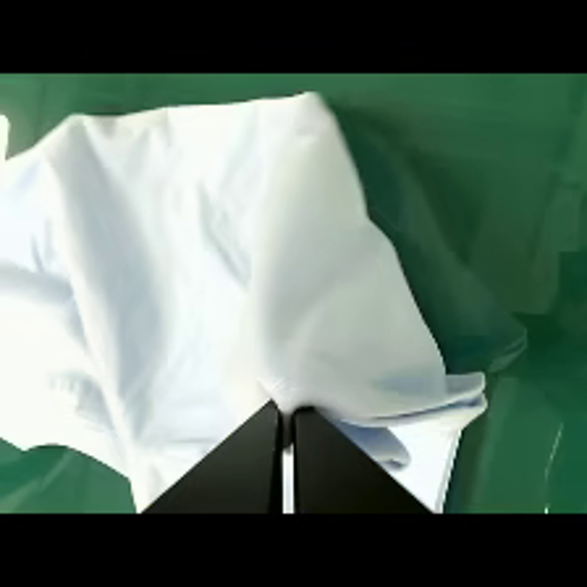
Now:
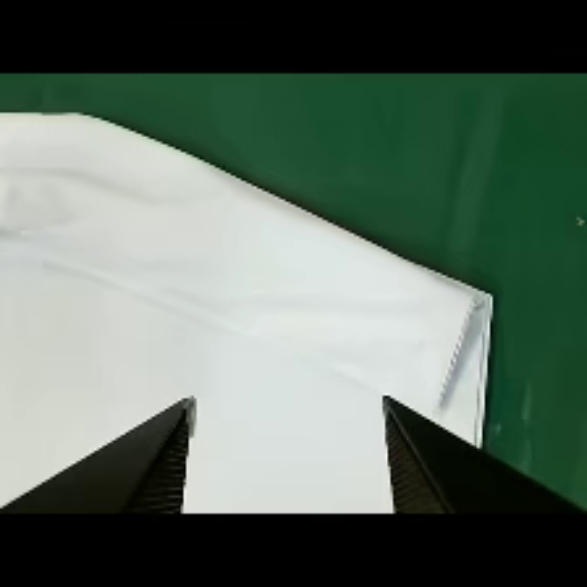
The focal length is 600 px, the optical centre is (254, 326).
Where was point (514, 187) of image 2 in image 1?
out of view
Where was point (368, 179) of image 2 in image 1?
out of view
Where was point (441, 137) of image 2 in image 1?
out of view
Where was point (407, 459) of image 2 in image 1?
on the gripper
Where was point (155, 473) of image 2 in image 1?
on the gripper
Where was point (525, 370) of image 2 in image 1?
out of view
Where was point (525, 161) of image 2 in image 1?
out of view
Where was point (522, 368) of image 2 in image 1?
out of view
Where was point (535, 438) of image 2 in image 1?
out of view
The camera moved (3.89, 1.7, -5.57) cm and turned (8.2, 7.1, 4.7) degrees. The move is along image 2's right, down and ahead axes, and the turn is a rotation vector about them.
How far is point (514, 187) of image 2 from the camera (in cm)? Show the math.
Same point in image 1: out of view, so can't triangulate
Depth by eye ~ 36.2 cm
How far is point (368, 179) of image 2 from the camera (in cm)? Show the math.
Same point in image 1: out of view, so can't triangulate
Depth by eye ~ 38.8 cm
